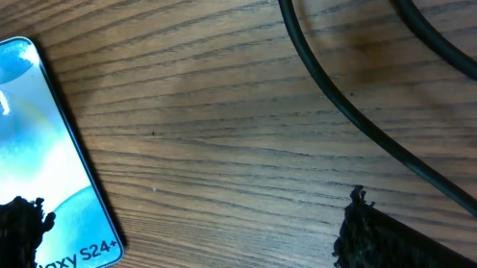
Input: How far forward until the jaws are level with the phone located at (25, 161)?
Output: 82 millimetres
Input: If you want to line up with the phone located at (25, 161), is it a left or a right move?
Output: left
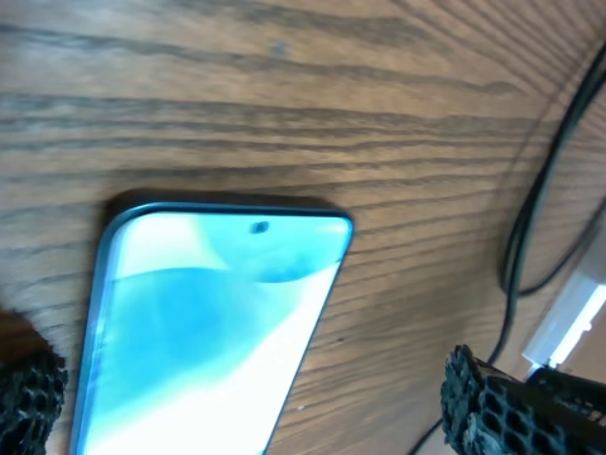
Input: How far forward until the jaws are level with the phone located at (219, 260)?
Output: 17 millimetres
